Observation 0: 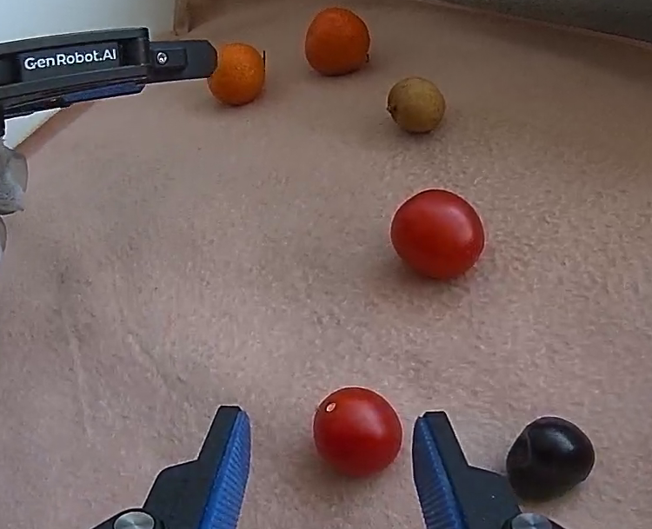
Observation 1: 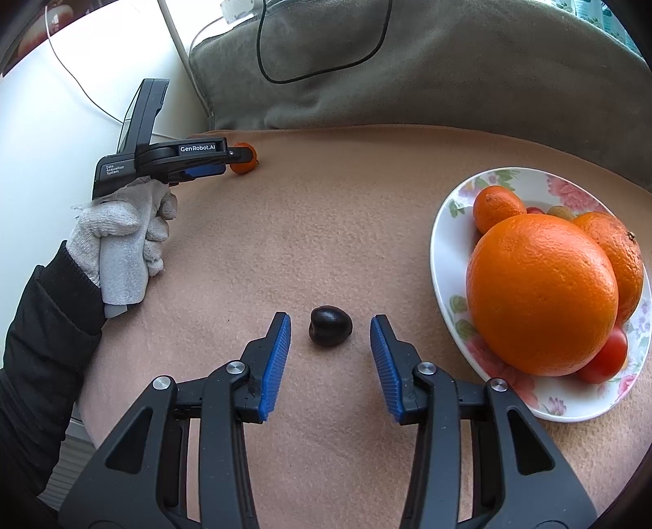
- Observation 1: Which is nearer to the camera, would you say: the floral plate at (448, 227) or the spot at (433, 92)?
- The floral plate at (448, 227).
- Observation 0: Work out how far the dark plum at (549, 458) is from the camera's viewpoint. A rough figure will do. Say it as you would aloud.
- Five inches.
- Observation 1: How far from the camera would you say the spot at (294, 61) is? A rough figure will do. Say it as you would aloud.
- Nine inches.
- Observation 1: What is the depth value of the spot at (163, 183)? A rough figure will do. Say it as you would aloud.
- Eight inches.
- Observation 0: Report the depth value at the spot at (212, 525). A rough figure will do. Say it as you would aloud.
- Three inches.
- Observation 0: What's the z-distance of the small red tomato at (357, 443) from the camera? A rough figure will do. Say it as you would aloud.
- Five inches.
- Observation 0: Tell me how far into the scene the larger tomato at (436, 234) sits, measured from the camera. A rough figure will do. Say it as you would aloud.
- Seven inches.
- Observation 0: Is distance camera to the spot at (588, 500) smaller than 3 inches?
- Nope.
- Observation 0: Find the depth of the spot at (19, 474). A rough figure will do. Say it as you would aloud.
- Seven inches.
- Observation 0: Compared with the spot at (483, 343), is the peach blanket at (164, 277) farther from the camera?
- Yep.
